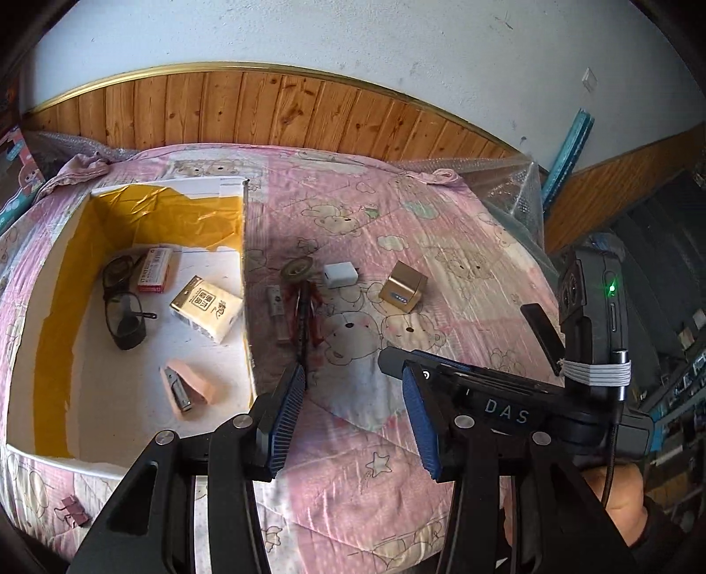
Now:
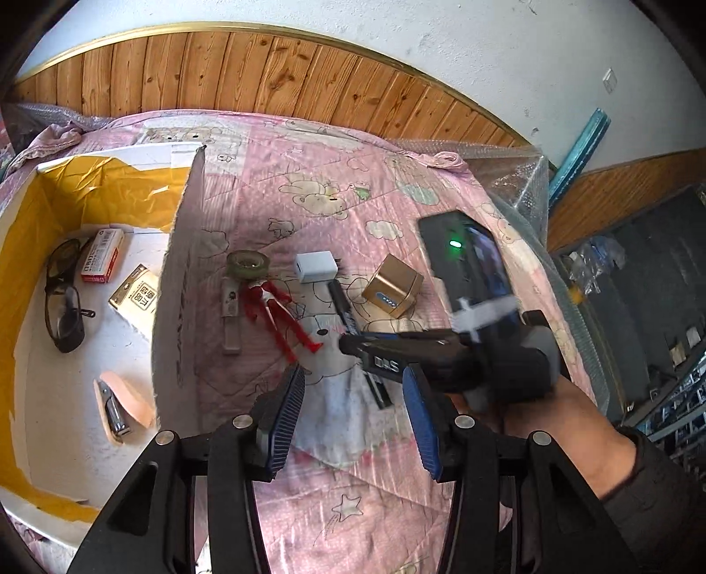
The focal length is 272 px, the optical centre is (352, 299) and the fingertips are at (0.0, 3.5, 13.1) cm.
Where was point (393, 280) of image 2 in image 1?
[403, 281]
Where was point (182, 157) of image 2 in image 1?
[229, 188]
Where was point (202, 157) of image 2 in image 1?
[246, 190]
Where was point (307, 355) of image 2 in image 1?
[338, 342]
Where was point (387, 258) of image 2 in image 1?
[397, 265]
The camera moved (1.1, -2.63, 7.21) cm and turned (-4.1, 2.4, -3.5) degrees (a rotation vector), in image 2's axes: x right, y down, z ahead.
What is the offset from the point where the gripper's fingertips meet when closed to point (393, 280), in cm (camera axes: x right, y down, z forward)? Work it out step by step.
Match in image 1: (403, 281)
Lens distortion: small
Without the rotation = (403, 281) rotated by (4.1, -2.4, 3.5) degrees = (393, 264)
Parallax in y = 264 - 280 = -16 px
Pixels from centre = 264 - 299 = -35 px
Depth = (focal length · move down - pixels from centre · move ahead) / parallax = (272 · (-2.63) - (-35) · 7.21) / (-16) = (-715.36 - (-252.35)) / (-16) = -463.01 / (-16) = 28.9 cm
Right of the camera = (x - centre x) · depth / focal length = (393 - 352) · 28.9 / 272 = 4.4 cm
Down from the camera = (y - centre y) · depth / focal length = (280 - 299) · 28.9 / 272 = -2.0 cm
From the fingertips = (right, down, depth) - fingertips = (4.4, -2.0, 28.9) - (0.0, 3.5, 13.1) = (4.4, -5.5, 15.8) cm
If I closed now, would that point be between the fingertips? no
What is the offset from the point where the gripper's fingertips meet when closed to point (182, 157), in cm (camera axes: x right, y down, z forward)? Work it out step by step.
Match in image 1: (229, 188)
Lens distortion: too large to triangulate
Depth by eye ≈ 19.5 cm
Right of the camera ≈ -16.2 cm
Down from the camera ≈ -13.5 cm
From the fingertips = (right, down, depth) - fingertips = (-16.2, -13.5, 19.5) - (0.0, 3.5, 13.1) = (-16.2, -17.0, 6.4) cm
If I closed now, would that point be between the fingertips? no
